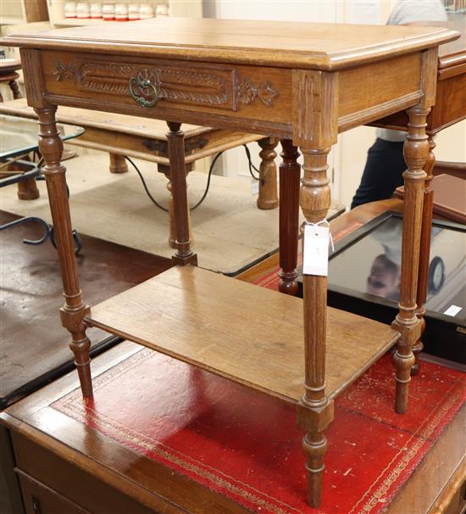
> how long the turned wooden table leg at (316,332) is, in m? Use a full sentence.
The estimate for the length of the turned wooden table leg at (316,332) is 0.6 m.
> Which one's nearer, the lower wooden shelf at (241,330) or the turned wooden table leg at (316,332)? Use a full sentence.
Looking at the lower wooden shelf at (241,330) and the turned wooden table leg at (316,332), the camera sits closer to the turned wooden table leg.
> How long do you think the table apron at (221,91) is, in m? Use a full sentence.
In real life, the table apron at (221,91) is about 0.6 m long.
